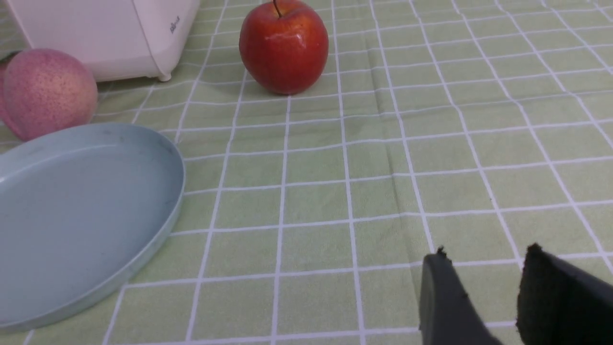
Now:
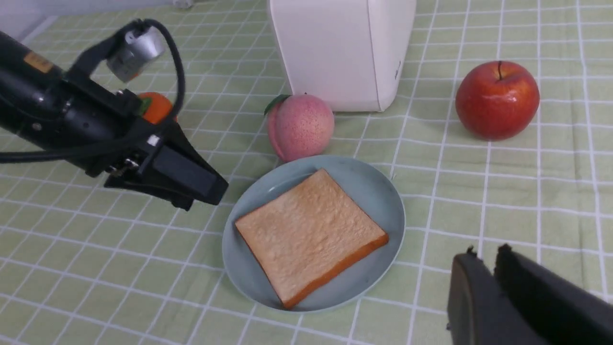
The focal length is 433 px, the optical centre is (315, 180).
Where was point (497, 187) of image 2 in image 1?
[299, 132]
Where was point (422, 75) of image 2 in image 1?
[216, 45]
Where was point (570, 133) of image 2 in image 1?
[369, 76]
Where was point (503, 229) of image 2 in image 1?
[307, 172]
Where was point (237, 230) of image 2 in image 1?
out of view
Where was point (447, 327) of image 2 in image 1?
[242, 294]
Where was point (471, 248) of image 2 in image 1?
[272, 198]
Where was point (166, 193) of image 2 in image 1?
moved
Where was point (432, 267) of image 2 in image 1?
[225, 229]
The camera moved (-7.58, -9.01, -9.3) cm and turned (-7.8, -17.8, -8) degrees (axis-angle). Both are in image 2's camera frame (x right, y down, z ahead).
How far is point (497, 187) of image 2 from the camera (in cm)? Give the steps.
In image 1: (299, 132)
Lens distortion: small
With the camera's turn undone = (299, 132) rotated by (7.8, 17.8, 8) degrees = (450, 75)
Disparity in y = 75 - 187 = -112 px
Pixels from centre = 75 - 180 = -105 px
Depth = (focal length · move down - pixels from centre · move ahead) / disparity = (433 · (-9.01) - (-105) · (-9.3)) / (-112) = (-3901.33 - 976.5) / (-112) = -4877.83 / (-112) = 43.6 cm
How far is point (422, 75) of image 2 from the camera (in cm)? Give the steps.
In image 1: (216, 45)
Lens distortion: small
With the camera's turn undone = (216, 45) rotated by (7.8, 17.8, 8) degrees = (375, -24)
Disparity in y = -24 - 75 = -99 px
Pixels from centre = -24 - 180 = -204 px
Depth = (focal length · move down - pixels from centre · move ahead) / disparity = (433 · (-9.01) - (-204) · (-9.3)) / (-99) = (-3901.33 - 1897.2) / (-99) = -5798.53 / (-99) = 58.6 cm
